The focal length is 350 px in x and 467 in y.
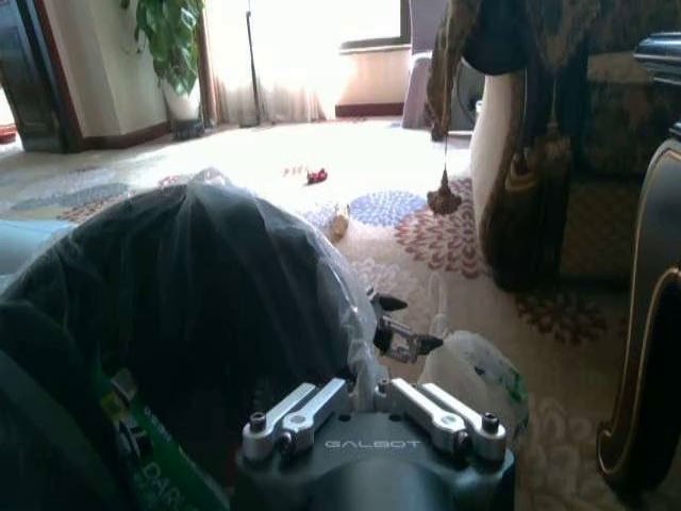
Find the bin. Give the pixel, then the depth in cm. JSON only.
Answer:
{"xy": [182, 308], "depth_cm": 22.4}

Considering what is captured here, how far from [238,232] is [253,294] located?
3.0cm

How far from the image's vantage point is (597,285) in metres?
0.983

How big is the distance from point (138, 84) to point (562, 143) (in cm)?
368.3

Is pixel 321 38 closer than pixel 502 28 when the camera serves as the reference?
No

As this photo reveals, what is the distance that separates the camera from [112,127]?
3175 millimetres

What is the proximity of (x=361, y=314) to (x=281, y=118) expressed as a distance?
3720 mm

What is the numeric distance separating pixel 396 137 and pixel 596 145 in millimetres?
1901

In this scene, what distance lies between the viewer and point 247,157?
2523 millimetres

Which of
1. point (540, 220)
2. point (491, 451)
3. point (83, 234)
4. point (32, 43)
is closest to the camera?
point (491, 451)

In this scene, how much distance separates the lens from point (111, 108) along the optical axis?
3.117m

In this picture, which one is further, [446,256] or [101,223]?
[446,256]

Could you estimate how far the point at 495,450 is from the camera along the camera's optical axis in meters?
0.116

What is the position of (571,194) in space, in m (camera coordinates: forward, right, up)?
(0.893, 0.588, 0.138)

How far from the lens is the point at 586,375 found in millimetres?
751

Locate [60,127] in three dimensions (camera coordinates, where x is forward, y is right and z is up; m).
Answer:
(3.182, -2.617, 0.956)

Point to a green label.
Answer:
[143,454]

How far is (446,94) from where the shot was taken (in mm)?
878

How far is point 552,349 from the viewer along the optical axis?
81.5cm
